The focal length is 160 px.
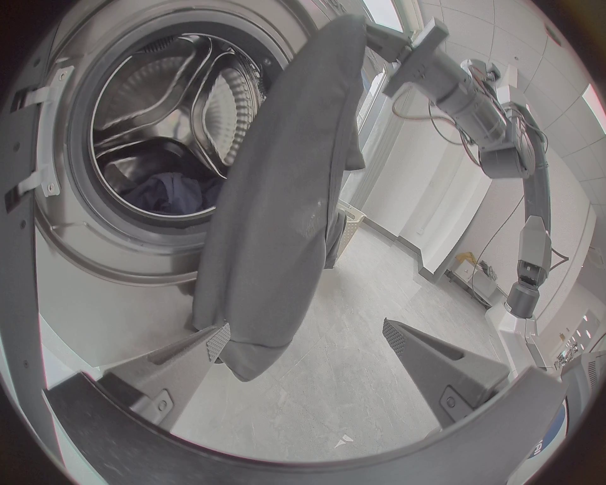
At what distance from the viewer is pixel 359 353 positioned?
0.509m

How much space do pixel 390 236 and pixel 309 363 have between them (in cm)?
227.9

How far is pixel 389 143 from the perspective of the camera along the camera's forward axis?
1768 millimetres

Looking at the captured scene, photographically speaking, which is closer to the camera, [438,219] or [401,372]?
[401,372]

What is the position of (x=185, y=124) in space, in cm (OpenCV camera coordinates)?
(-29.1, -29.1, 29.7)

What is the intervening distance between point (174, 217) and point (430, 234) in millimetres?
2766

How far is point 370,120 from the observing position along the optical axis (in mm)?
1538

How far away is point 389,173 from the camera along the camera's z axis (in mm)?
2060

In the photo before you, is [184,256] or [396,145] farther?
[396,145]

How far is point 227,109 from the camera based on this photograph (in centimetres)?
35.6

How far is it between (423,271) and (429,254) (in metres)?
0.271

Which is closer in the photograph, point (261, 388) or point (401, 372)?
point (261, 388)

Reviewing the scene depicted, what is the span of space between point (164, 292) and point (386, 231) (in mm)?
2540

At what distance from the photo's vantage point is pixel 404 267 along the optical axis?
1.480 meters

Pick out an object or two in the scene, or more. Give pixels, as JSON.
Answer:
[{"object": "garment", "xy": [283, 188]}]

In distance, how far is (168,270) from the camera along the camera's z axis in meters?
0.217

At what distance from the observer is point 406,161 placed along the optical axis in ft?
6.178

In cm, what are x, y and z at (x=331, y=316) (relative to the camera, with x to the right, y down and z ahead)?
(11.6, 30.2, 62.1)
